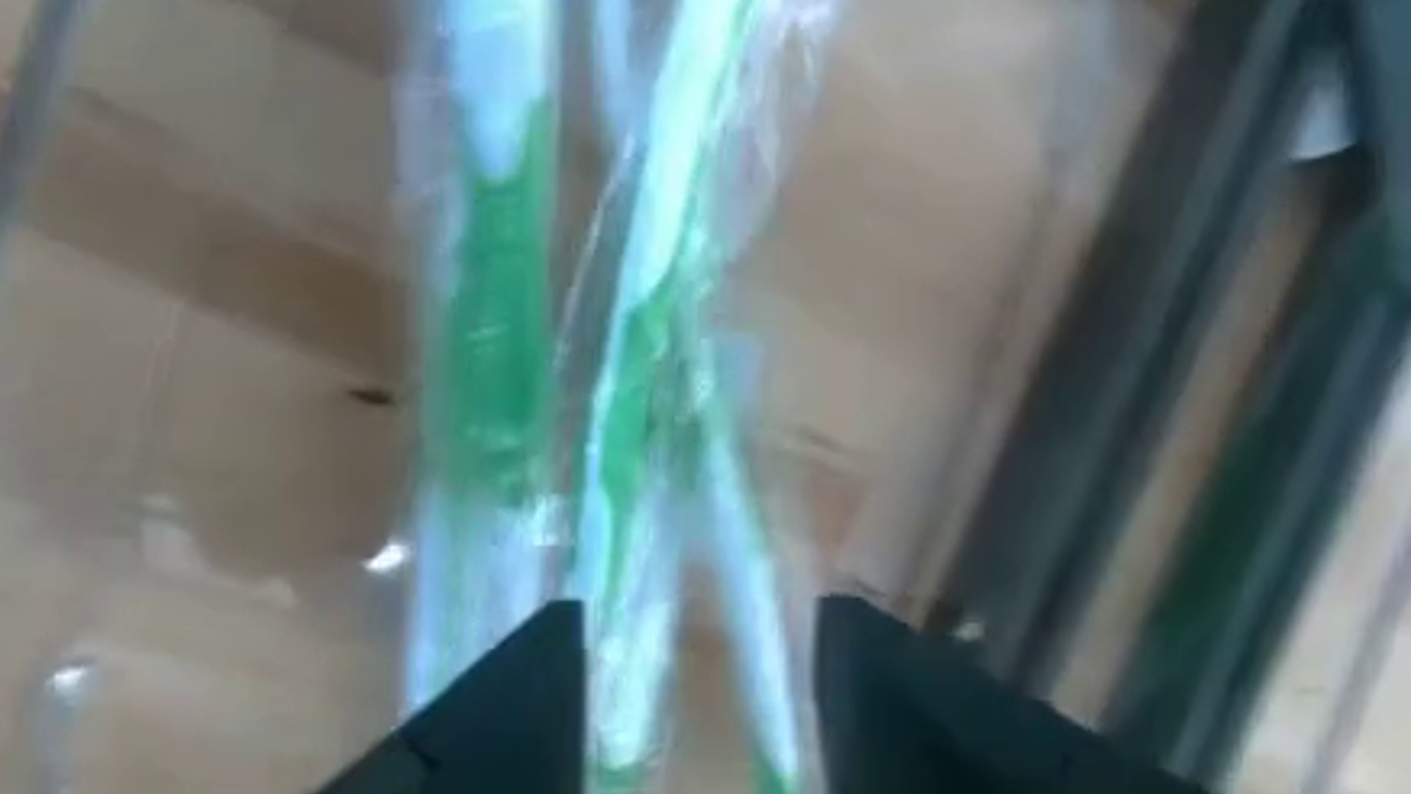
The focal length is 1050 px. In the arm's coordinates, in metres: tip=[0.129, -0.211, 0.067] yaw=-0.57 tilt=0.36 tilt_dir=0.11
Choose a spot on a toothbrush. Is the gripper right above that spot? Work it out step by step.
Toothbrush: pixel (502, 547)
Going straight down, the gripper lands at: (575, 519)
Error right in the image ≈ -0.012 m
Error up in the image ≈ -0.003 m
Image right, in the arm's axes = (cos(yaw), sin(yaw)) = (cos(-0.57), sin(-0.57)) = (0.842, -0.540)
Image up, in the arm's axes = (-sin(yaw), cos(yaw)) = (0.540, 0.842)
Move = error right × image right + error up × image up = -0.012 × (0.842, -0.540) + (-0.003) × (0.540, 0.842) = (-0.012, 0.004) m
Target = tip + move = (0.129, -0.211) + (-0.012, 0.004) = (0.117, -0.207) m
Distance to move = √((-0.012)² + 0.004²) = 0.013 m
Lined up (within 0.02 m)? 0.013 < 0.02, so yes
